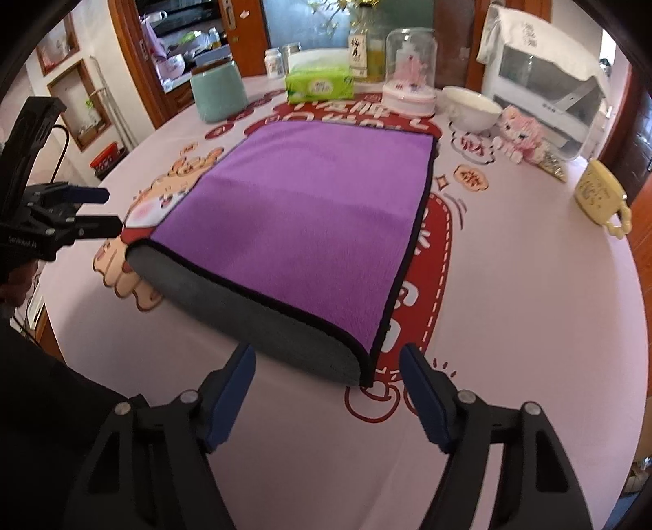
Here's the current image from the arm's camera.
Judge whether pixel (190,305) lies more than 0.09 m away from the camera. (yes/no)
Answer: Yes
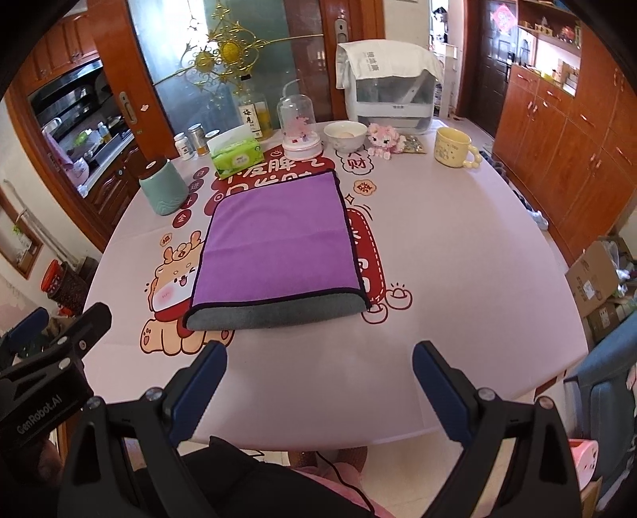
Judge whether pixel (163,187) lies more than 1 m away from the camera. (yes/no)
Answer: No
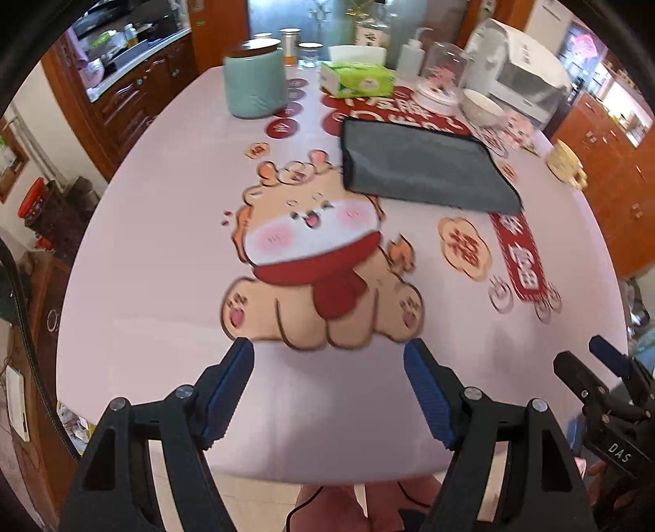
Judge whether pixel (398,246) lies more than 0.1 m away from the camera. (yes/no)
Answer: Yes
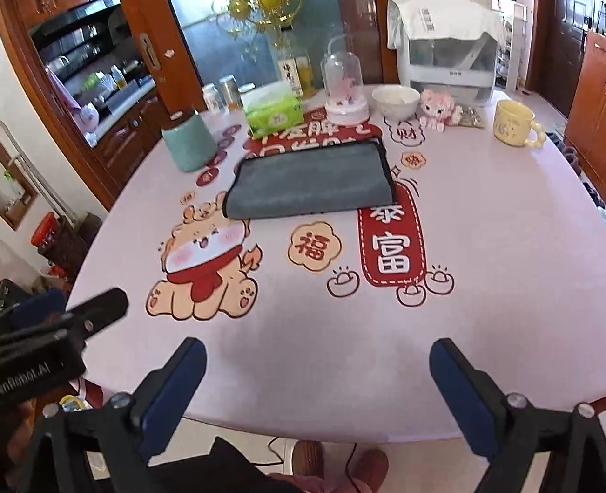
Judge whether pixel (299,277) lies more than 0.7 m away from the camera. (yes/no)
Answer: No
